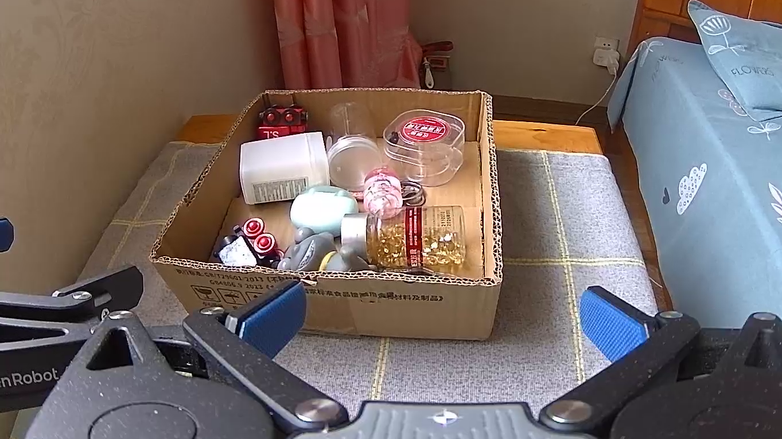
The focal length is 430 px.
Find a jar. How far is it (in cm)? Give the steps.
Pixel: (422, 235)
Edges: (341, 240), (465, 240)
Apparent size = 465 - 341 = 124 px
Real size ≈ 9.3 cm
Distance = focal length · real size / apparent size = 430 · 9.3 / 124 = 32.3 cm
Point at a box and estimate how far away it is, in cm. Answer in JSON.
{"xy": [390, 302], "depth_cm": 26.9}
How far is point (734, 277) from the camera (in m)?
0.606
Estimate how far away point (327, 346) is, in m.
0.302
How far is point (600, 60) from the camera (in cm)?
137.0
